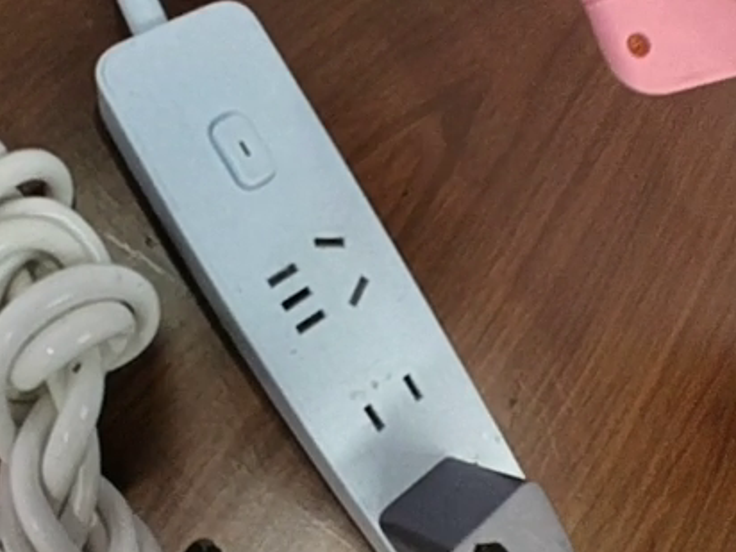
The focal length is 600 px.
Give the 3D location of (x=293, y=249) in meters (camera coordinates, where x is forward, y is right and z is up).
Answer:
(0.139, -0.017, 0.006)

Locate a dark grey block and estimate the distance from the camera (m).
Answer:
[460,520], 0.121 m

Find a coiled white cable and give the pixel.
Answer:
[24,386]

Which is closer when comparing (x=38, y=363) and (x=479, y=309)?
(x=38, y=363)

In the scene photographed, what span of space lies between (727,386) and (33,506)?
0.284 m

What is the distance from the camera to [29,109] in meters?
0.139

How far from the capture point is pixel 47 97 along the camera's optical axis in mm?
141

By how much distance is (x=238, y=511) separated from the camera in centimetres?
15.4

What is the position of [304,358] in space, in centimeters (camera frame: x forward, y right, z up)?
(13.7, -1.5, -1.9)

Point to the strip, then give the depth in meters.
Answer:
(290, 279), 0.138 meters

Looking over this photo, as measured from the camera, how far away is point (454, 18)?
0.201m

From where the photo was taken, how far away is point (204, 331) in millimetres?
155

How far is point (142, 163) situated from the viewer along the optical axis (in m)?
0.126

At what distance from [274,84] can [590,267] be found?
0.138m

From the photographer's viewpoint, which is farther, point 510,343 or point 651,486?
point 651,486

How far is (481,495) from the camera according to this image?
0.413 ft

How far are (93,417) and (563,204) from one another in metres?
0.173

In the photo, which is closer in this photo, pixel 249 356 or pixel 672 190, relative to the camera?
pixel 249 356

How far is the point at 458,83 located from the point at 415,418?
4.54 inches

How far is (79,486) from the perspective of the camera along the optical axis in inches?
4.31
